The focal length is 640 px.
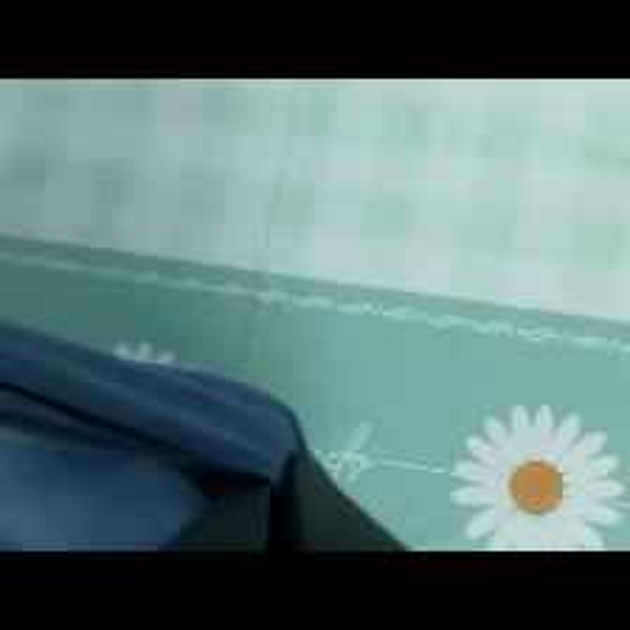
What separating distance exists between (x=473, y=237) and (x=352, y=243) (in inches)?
3.80

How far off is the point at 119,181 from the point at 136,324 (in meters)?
0.13

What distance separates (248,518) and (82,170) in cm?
48.3

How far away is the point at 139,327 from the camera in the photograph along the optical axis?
0.54 metres

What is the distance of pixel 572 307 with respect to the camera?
1.649 feet

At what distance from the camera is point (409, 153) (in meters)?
0.53

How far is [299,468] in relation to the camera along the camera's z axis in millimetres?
182

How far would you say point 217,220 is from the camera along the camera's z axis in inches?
21.29

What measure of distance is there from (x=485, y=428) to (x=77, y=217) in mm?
379

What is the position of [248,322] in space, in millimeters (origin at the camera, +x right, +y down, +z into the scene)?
(-20, -23, 526)

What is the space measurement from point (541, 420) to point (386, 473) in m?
0.12

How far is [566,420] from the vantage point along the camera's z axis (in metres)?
0.49

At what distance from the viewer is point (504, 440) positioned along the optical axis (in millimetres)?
495

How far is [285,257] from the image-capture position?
20.88 inches

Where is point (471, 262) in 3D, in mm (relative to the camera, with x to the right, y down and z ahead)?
(158, -70, 516)

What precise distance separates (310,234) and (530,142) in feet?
0.62

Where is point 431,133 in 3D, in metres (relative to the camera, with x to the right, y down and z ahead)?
(0.130, -0.179, 0.532)

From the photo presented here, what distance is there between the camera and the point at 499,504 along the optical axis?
0.49 metres
